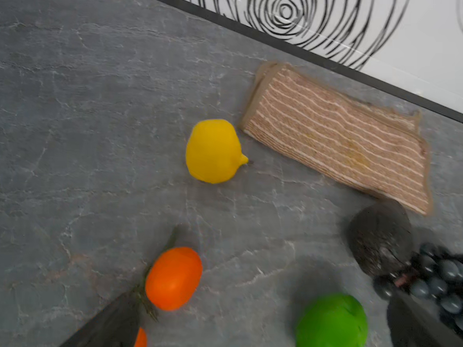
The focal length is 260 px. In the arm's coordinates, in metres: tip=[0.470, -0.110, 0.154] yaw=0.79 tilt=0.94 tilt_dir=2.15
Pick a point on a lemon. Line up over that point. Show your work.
Lemon: at (214, 152)
Spot straight below the gripper: (212, 296)
Gap right in the image ≈ -0.013 m
Gap up in the image ≈ 0.104 m
Image right, in the arm's axes = (cos(yaw), sin(yaw)) = (cos(0.79), sin(0.79)) = (0.704, 0.710)
Image up, in the arm's axes = (-sin(yaw), cos(yaw)) = (-0.710, 0.704)
Move = gap right × image right + gap up × image up = -0.013 × (0.704, 0.710) + 0.104 × (-0.710, 0.704) = (-0.083, 0.064) m
Goal = tip + move = (0.470, -0.110) + (-0.083, 0.064) = (0.387, -0.046) m
Length of the move = √((-0.083)² + 0.064²) = 0.105 m
Lined up to begin with (within 0.02 m)? 0.105 ≥ 0.02, so no
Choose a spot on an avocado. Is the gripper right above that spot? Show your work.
Avocado: at (379, 237)
Spot straight below the gripper: (212, 296)
Gap right in the image ≈ 0.140 m
Gap up in the image ≈ 0.045 m
Image right, in the arm's axes = (cos(yaw), sin(yaw)) = (cos(0.79), sin(0.79)) = (0.704, 0.710)
Image up, in the arm's axes = (-sin(yaw), cos(yaw)) = (-0.710, 0.704)
Move = gap right × image right + gap up × image up = 0.140 × (0.704, 0.710) + 0.045 × (-0.710, 0.704) = (0.067, 0.131) m
Goal = tip + move = (0.470, -0.110) + (0.067, 0.131) = (0.537, 0.021) m
Length of the move = √(0.067² + 0.131²) = 0.147 m
Lined up (within 0.02 m)? 0.147 ≥ 0.02, so no
